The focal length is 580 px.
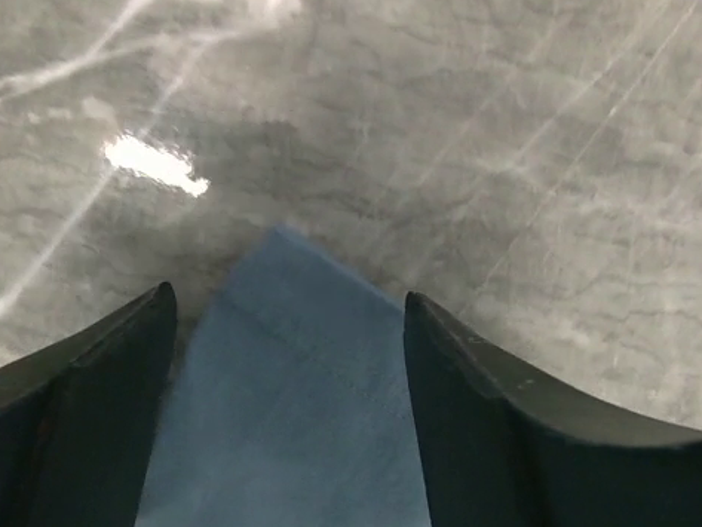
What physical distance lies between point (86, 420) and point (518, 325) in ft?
0.39

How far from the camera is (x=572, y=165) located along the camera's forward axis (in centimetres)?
16.6

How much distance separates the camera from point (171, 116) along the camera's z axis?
14.4 cm

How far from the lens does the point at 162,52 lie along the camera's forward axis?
5.55 inches

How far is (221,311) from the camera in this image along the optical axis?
0.15 m

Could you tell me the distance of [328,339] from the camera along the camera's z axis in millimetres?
161

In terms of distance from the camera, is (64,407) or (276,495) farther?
(276,495)

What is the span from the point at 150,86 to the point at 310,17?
45mm

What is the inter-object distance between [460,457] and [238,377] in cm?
7.8

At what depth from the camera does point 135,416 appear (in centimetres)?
11.7

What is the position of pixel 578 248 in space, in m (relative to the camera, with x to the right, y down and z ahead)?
(0.065, -0.004, 0.170)

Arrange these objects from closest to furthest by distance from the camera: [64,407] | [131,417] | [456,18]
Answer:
[64,407] < [131,417] < [456,18]

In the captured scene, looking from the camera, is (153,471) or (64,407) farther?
(153,471)

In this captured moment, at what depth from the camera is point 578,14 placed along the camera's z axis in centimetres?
15.9

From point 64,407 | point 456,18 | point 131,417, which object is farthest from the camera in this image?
point 456,18

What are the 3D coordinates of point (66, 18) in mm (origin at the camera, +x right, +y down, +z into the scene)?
(-70, -60, 135)

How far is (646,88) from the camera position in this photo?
0.17m

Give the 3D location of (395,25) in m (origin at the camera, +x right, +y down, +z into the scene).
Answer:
(0.012, -0.062, 0.150)

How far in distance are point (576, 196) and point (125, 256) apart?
12.5 centimetres

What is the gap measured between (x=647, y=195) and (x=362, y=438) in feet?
0.35

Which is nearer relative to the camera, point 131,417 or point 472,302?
point 131,417

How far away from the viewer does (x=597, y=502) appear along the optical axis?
55 millimetres

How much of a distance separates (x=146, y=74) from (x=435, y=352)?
9.7 cm
